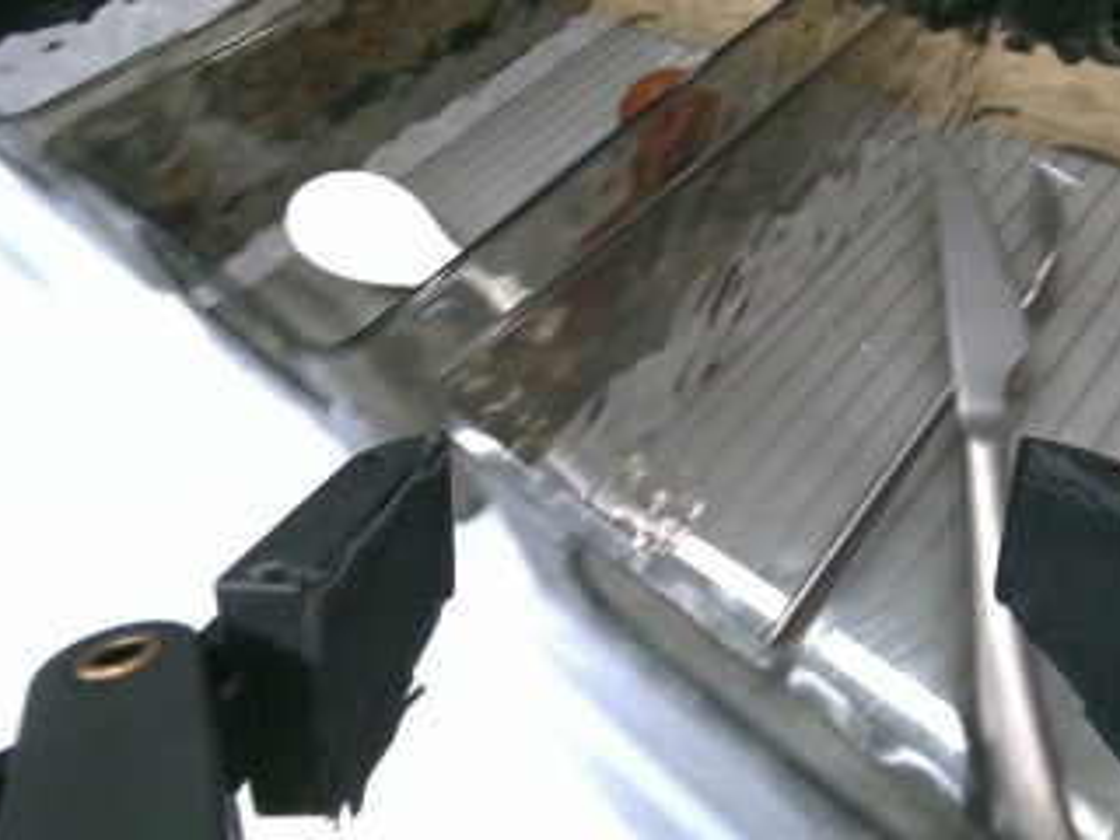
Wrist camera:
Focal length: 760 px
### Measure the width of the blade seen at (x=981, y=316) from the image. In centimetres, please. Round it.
2 cm, roughly.

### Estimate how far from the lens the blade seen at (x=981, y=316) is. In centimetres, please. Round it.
It's roughly 23 cm from the lens.

